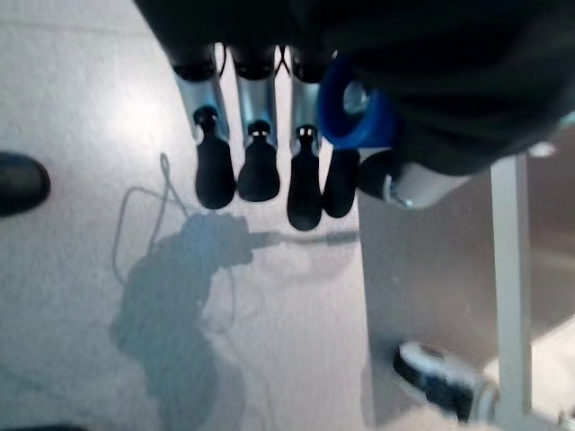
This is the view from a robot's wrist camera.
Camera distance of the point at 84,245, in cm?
33.8 centimetres, roughly.

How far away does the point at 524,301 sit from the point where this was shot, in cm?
About 37.6 centimetres from the camera.

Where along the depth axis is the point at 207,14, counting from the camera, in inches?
About 2.6 inches.

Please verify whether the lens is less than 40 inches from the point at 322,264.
yep

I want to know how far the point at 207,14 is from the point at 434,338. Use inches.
It comes to 27.3 inches.

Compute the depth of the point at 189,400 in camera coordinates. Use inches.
Roughly 15.6 inches.

